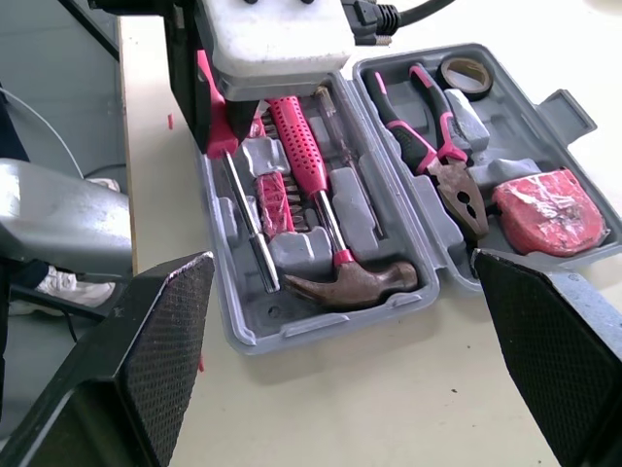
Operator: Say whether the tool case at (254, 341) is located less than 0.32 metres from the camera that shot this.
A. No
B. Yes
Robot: B
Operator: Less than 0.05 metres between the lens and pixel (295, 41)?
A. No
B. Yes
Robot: A
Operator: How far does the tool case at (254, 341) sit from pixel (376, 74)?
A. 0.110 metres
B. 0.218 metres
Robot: B
